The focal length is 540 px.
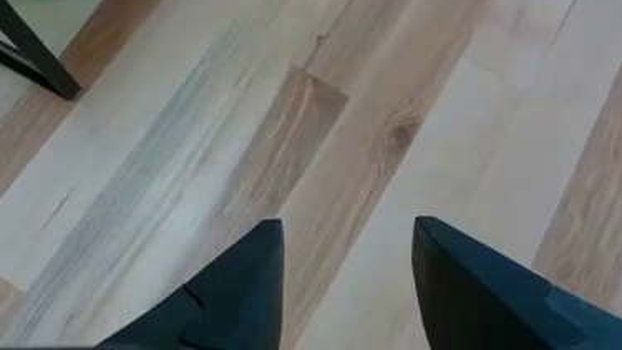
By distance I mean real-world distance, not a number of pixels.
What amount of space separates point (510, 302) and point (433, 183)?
0.238 metres

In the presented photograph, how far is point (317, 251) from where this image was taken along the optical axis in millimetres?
291

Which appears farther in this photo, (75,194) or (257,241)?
(75,194)

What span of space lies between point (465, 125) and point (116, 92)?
0.670 feet

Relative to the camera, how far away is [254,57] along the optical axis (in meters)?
0.319

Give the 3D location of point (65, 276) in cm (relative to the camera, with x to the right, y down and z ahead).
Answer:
(-12.8, 5.3, 27.9)

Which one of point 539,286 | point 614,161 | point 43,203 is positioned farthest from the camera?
point 614,161

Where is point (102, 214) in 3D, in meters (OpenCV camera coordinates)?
(-0.113, 0.021, 0.289)

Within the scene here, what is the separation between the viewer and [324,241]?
0.293m

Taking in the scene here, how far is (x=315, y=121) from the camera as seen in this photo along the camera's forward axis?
0.311m

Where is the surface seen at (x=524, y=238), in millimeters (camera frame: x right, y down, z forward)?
(117, 34, 299)

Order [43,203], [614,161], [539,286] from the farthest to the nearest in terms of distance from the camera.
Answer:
[614,161] → [43,203] → [539,286]

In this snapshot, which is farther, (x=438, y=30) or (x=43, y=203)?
(x=438, y=30)

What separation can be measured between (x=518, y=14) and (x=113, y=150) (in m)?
0.261

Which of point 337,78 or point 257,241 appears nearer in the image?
point 257,241

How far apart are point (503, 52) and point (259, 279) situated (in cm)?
29.6

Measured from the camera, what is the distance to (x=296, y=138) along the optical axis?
30.7 cm

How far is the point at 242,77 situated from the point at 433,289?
0.242 meters

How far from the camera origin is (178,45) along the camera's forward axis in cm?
31.8

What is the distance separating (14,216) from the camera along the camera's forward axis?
28.5 centimetres

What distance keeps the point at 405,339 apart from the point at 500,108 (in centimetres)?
14.4

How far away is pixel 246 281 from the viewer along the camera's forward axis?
3.03 inches

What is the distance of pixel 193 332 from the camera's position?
0.205 feet
